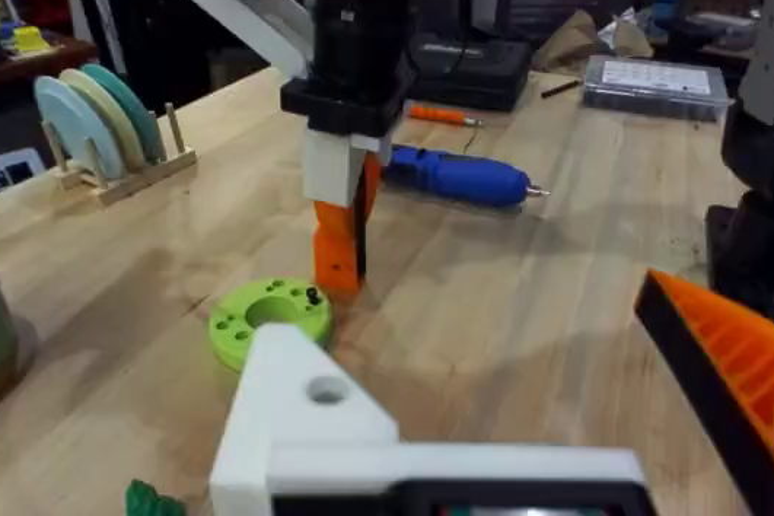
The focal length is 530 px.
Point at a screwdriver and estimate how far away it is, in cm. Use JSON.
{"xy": [481, 181], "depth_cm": 53.5}
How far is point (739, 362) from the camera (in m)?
0.182
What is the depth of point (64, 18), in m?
2.831
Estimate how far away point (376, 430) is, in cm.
12.1
